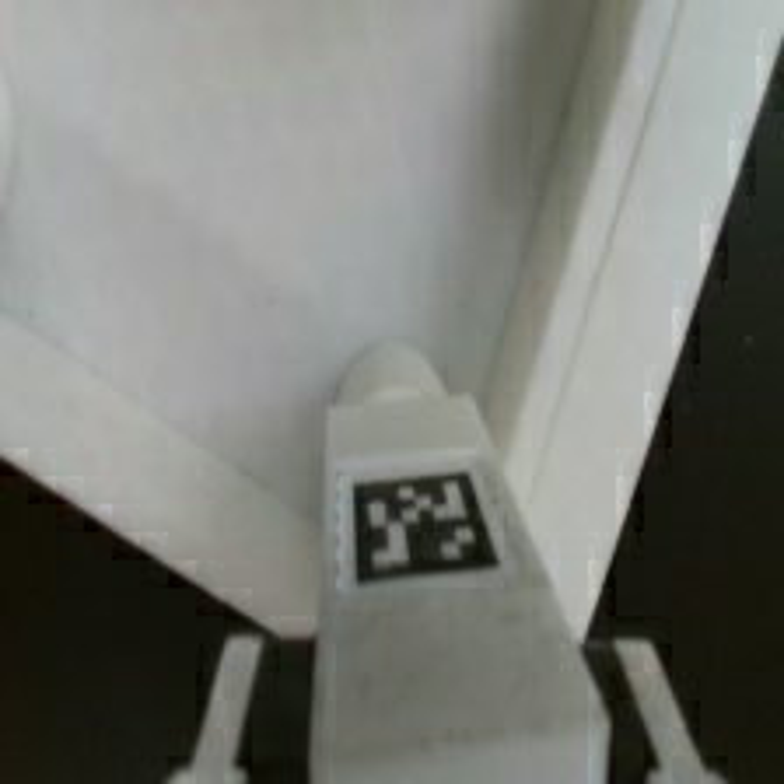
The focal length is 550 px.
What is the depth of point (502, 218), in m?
0.141
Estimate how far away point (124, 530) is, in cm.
12.2
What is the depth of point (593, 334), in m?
0.119
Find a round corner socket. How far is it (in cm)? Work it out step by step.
Location: (386, 372)
Endpoints: (349, 377), (433, 369)
Span in the image = √((433 - 349)² + (377 - 369)²) = 84 px
Physical span ≈ 2.2 cm
Depth = focal length × physical span / span in the image = 550 × 2.2 / 84 = 14.4 cm
